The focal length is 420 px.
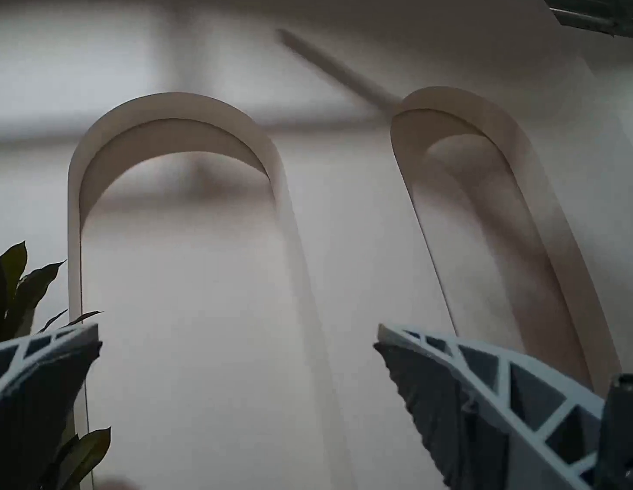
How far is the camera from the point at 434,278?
64.90 inches

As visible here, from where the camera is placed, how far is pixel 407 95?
77.39 inches

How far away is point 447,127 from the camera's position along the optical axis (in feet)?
7.352

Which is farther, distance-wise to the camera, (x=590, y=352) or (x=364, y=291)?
(x=590, y=352)

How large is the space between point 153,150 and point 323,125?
0.732m

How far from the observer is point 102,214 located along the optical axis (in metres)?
1.520

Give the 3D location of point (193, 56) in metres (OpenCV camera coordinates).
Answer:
(-0.508, -0.808, 1.680)

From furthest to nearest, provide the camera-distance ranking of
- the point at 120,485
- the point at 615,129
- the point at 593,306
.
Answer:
the point at 615,129, the point at 593,306, the point at 120,485

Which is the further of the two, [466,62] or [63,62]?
[466,62]

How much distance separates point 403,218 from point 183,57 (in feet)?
3.726

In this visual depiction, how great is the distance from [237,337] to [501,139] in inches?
66.74

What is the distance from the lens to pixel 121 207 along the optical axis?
61.24 inches

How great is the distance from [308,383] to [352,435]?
25.7 centimetres

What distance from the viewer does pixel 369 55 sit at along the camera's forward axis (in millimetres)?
1994

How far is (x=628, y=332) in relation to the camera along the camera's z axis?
73.14 inches

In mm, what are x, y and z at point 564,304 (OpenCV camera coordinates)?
(1177, 287, 2041)

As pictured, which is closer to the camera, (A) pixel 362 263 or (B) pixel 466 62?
(A) pixel 362 263

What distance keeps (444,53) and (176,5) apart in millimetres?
1381

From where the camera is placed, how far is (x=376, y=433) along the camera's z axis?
1.383 m

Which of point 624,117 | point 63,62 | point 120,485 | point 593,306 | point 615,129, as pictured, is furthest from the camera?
point 624,117

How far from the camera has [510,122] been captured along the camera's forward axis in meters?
2.150

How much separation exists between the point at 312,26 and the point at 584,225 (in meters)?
1.592

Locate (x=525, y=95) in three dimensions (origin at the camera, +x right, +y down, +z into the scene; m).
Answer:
(1.129, -0.781, 2.236)
